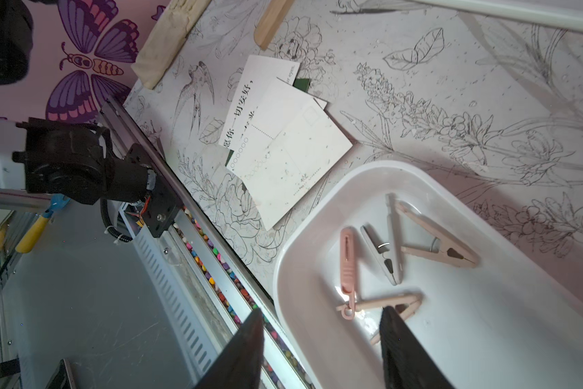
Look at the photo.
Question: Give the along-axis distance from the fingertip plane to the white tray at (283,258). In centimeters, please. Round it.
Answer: 10 centimeters in the pointing direction.

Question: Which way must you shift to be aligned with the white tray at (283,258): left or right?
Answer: For the white tray at (283,258), it's left.

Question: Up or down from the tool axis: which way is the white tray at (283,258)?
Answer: Shift down.

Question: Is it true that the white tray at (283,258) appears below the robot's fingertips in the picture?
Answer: No.

